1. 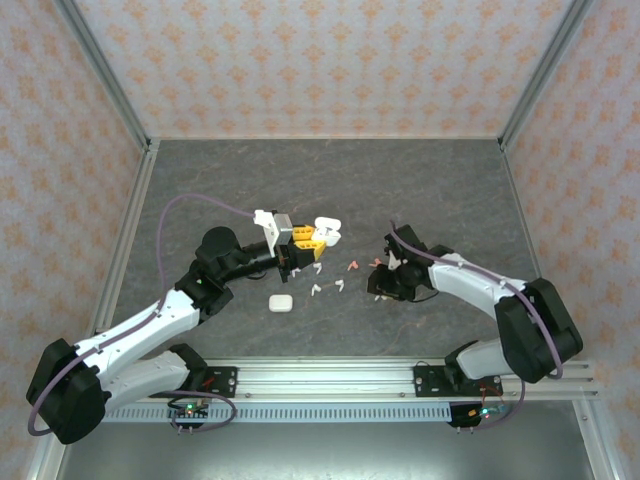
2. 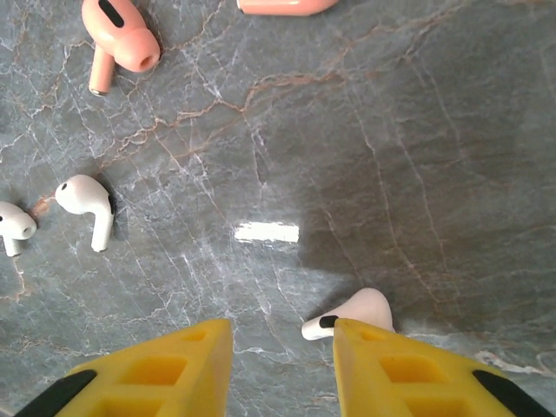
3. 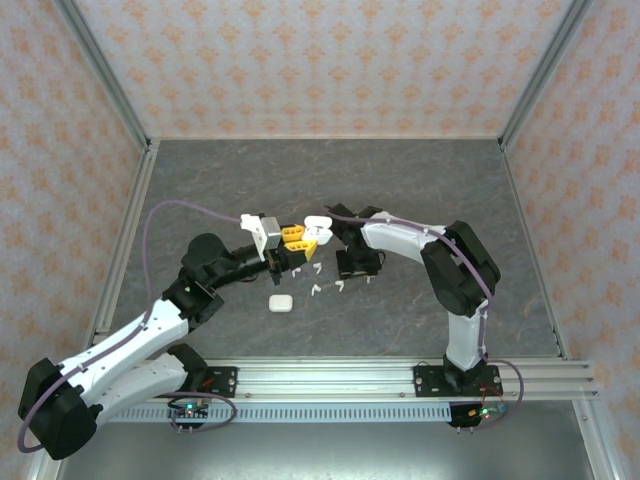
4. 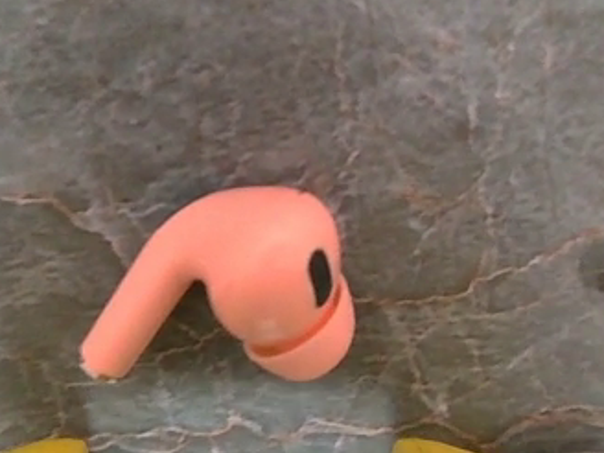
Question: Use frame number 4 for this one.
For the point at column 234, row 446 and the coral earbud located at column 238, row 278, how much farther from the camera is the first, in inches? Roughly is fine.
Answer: 1 inch

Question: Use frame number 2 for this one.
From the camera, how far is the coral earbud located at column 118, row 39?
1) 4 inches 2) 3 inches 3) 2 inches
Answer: 1)

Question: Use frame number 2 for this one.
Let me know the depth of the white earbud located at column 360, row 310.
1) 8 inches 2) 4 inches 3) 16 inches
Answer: 2)

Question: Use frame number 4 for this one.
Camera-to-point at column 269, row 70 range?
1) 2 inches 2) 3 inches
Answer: 2)

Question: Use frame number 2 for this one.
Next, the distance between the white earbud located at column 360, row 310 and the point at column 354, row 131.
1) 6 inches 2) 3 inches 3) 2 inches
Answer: 3)

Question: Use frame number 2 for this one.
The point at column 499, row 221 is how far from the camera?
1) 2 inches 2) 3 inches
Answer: 2)

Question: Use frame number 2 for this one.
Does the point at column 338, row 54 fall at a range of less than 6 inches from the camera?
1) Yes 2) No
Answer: 1)

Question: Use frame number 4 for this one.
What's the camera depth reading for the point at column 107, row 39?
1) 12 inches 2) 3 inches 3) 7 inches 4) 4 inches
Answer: 2)

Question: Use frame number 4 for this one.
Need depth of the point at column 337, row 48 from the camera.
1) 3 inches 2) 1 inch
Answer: 1)

